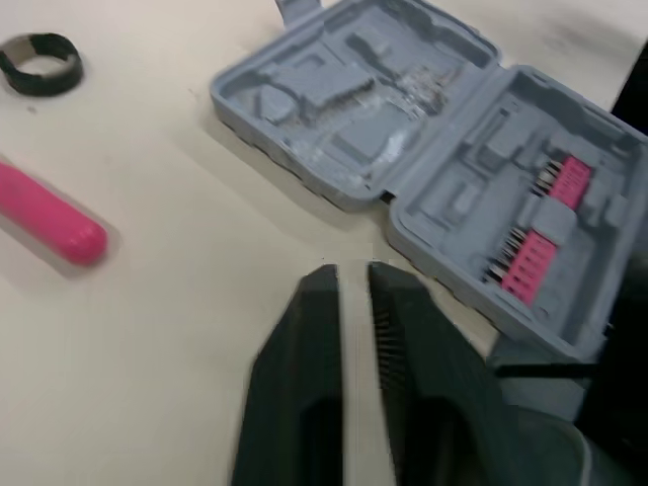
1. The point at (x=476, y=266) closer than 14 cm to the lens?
nope
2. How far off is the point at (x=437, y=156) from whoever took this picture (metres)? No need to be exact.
0.24 m
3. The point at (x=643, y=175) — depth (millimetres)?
264 mm
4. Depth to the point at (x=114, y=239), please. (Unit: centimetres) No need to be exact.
20 cm
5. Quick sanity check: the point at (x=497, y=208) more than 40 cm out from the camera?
nope
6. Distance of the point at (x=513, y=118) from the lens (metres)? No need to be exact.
0.27 m
